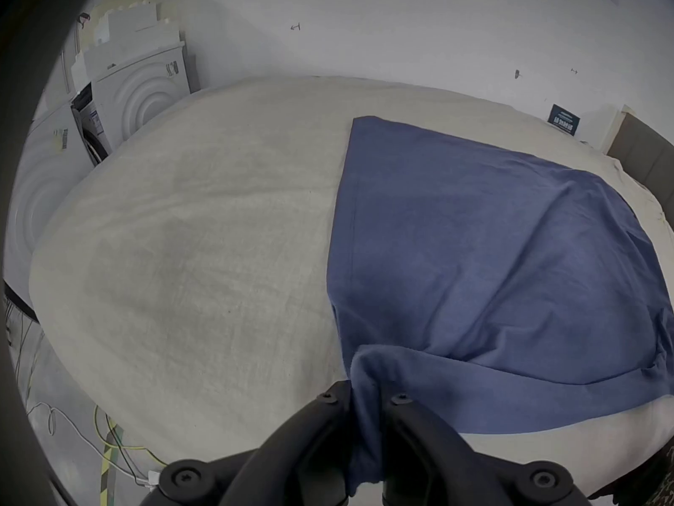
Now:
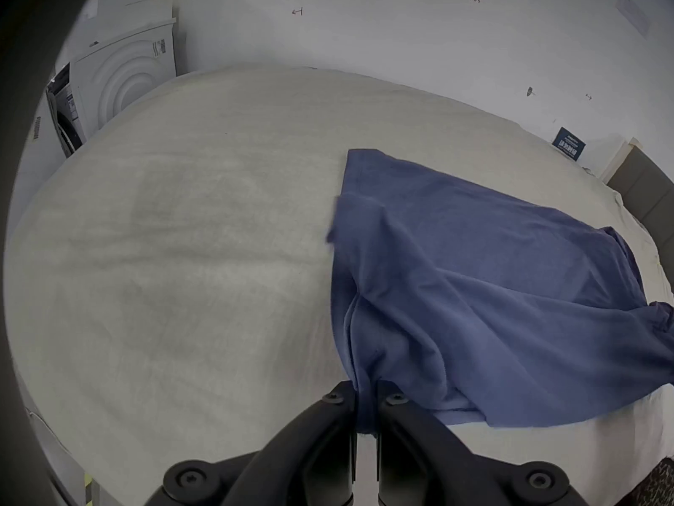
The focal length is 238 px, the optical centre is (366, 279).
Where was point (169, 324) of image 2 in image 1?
[206, 236]
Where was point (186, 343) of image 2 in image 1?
[219, 245]
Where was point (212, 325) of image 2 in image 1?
[243, 231]
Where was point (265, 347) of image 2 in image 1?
[283, 240]
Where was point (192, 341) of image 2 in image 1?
[225, 244]
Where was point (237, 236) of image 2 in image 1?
[263, 181]
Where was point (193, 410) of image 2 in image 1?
[217, 290]
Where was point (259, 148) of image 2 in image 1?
[277, 131]
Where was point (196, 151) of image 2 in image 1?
[224, 138]
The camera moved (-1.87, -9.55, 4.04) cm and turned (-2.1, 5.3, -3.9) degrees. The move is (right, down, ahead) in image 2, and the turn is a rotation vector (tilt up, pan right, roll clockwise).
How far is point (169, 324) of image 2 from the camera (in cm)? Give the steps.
Same point in image 1: (206, 236)
Lens distortion: too large to triangulate
Estimated depth ≈ 14.3 cm
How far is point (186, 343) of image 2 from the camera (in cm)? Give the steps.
Same point in image 1: (219, 245)
Lens distortion: too large to triangulate
Estimated depth ≈ 14.0 cm
